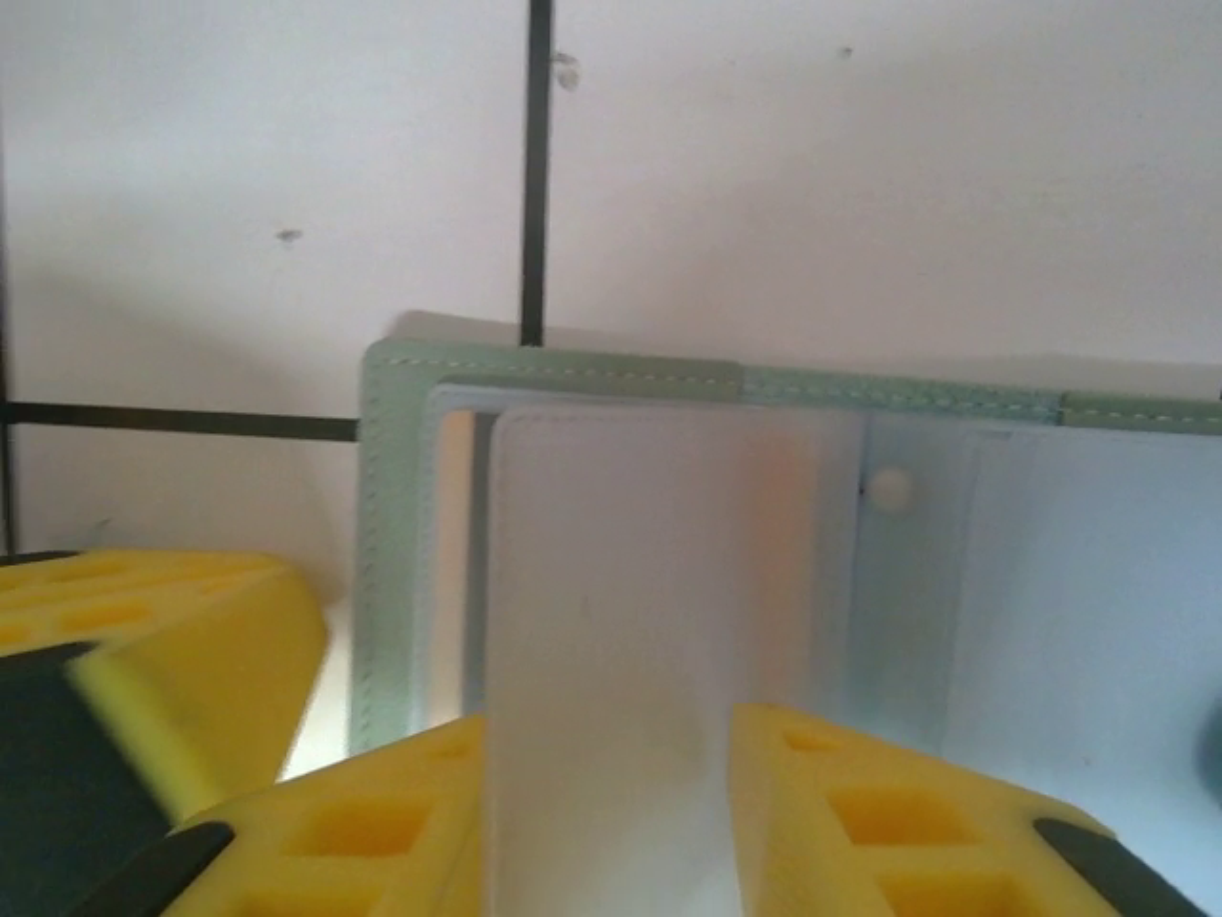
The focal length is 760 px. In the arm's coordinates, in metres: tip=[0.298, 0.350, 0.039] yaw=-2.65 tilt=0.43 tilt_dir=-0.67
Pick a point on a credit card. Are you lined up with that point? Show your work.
Credit card: at (650, 612)
Where the gripper would land: (648, 692)
Error right in the picture ≈ 0.000 m
Error up in the picture ≈ 0.013 m
Picture right, in the arm's axes = (cos(yaw), sin(yaw)) = (cos(-2.65), sin(-2.65)) = (-0.882, -0.472)
Picture up, in the arm's axes = (-sin(yaw), cos(yaw)) = (0.472, -0.882)
Move = error right * picture right + error up * picture up = 0.000 * (-0.882, -0.472) + 0.013 * (0.472, -0.882) = (0.006, -0.011) m
New position = tip + move = (0.298, 0.350) + (0.006, -0.011) = (0.304, 0.339) m
Distance to move = sqrt(0.006^2 + (-0.011)^2) = 0.013 m
Lined up (within 0.02 m)? 0.013 < 0.02, so yes
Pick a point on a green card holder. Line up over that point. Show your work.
Green card holder: at (392, 535)
Where the gripper would land: (648, 692)
Error right in the picture ≈ -0.042 m
Error up in the picture ≈ 0.023 m
Picture right, in the arm's axes = (cos(yaw), sin(yaw)) = (cos(-2.65), sin(-2.65)) = (-0.882, -0.472)
Picture up, in the arm's axes = (-sin(yaw), cos(yaw)) = (0.472, -0.882)
Move = error right * picture right + error up * picture up = -0.042 * (-0.882, -0.472) + 0.023 * (0.472, -0.882) = (0.048, 0.000) m
New position = tip + move = (0.298, 0.350) + (0.048, 0.000) = (0.346, 0.350) m
Distance to move = sqrt(0.048^2 + 0.000^2) = 0.048 m
Lined up already (within 0.02 m)? 0.048 >= 0.02, so no
